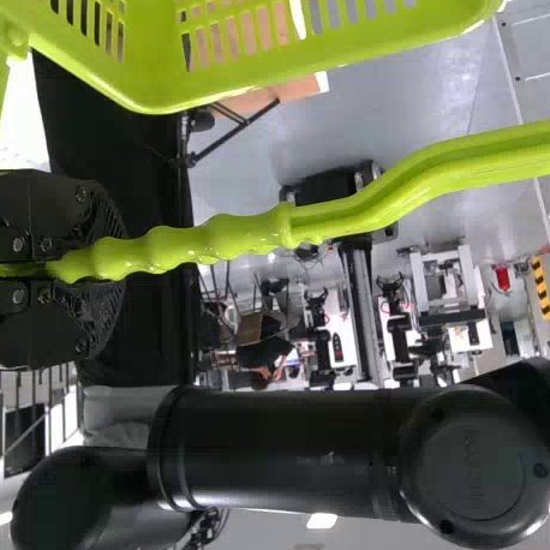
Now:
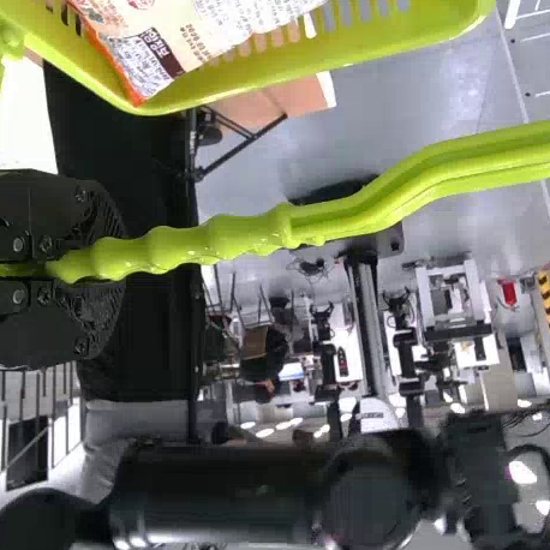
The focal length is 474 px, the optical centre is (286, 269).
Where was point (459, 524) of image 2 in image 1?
moved
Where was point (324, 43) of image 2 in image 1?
moved
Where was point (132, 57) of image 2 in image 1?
moved
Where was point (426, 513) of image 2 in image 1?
moved
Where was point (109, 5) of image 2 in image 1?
moved
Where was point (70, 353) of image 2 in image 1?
on the gripper
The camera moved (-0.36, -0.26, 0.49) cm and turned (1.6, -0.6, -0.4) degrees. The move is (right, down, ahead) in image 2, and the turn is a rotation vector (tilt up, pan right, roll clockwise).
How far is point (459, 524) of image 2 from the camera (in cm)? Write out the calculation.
Same point in image 1: it moved, so can't triangulate
Estimated depth: about 33.0 cm
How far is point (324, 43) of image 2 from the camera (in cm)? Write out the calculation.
Same point in image 1: it moved, so can't triangulate
Estimated depth: about 33.4 cm
